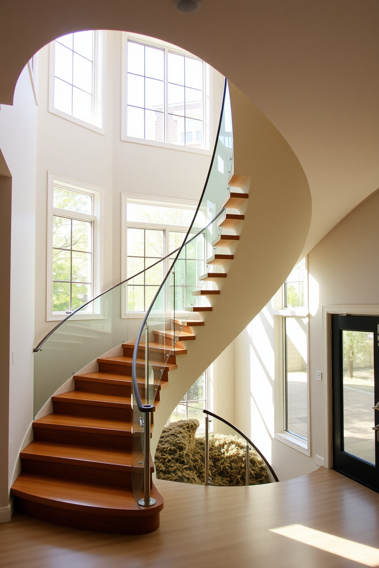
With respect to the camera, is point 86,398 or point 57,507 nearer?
point 57,507

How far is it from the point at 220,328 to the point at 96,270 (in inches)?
98.0

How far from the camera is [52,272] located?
6.29 meters

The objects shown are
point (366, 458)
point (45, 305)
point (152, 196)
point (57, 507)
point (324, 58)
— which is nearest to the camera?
point (324, 58)

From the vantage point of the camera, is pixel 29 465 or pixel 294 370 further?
pixel 294 370

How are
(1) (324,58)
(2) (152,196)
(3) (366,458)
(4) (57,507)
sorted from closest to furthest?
1. (1) (324,58)
2. (4) (57,507)
3. (3) (366,458)
4. (2) (152,196)

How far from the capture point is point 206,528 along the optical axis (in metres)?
3.57

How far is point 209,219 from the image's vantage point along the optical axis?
4762mm

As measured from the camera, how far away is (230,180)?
425 cm

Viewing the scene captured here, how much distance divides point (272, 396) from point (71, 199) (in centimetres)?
471

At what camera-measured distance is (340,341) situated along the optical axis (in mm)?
5441

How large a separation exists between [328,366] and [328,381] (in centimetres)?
20

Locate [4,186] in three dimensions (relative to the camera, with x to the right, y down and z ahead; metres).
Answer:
(-1.72, -0.90, 3.80)

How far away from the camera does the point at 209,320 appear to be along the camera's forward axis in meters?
5.43

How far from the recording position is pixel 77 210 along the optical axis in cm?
668

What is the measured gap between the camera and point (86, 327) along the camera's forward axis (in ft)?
19.1

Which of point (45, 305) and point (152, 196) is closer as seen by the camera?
point (45, 305)

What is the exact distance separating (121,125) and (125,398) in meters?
4.79

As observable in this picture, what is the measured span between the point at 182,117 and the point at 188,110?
0.71 feet

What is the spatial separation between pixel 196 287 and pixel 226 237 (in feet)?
3.26

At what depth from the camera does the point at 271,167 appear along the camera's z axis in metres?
4.17

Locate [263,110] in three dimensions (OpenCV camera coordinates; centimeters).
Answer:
(54, -128, 301)

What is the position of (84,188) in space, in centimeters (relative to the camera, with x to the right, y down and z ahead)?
(-171, -156, 669)
